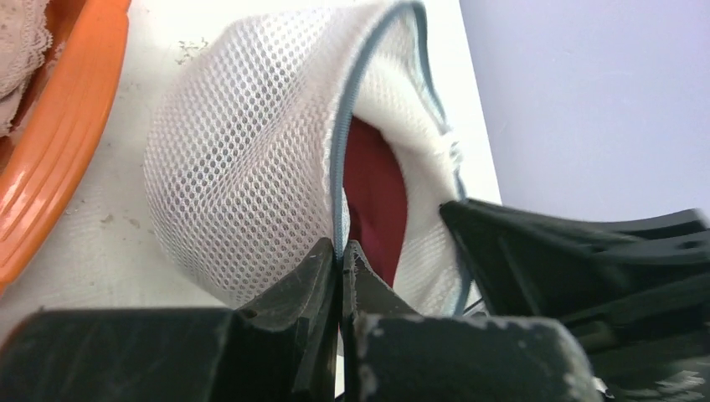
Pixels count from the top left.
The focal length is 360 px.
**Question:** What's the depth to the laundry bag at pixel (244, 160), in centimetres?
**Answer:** Somewhere near 16.1 centimetres.

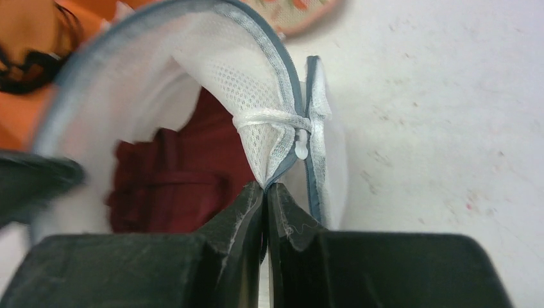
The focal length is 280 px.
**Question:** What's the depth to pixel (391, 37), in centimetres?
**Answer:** Somewhere near 38.0 centimetres.

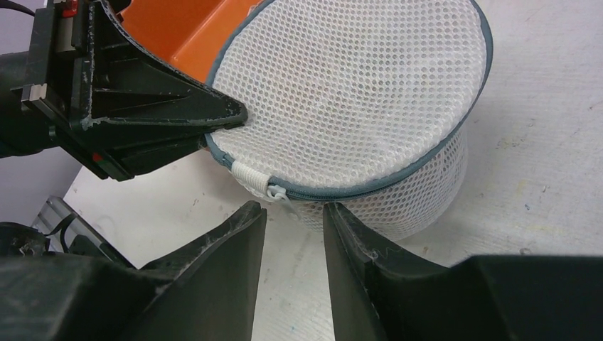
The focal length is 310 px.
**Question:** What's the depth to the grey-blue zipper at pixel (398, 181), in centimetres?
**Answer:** Somewhere near 14.1 centimetres.

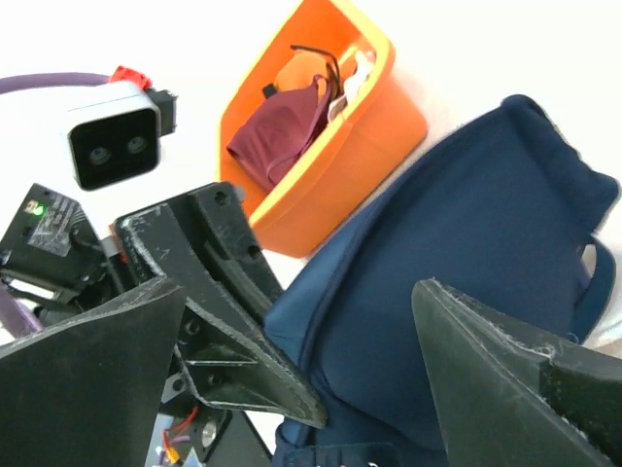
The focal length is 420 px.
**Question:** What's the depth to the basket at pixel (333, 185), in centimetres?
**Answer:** Somewhere near 43.4 centimetres.

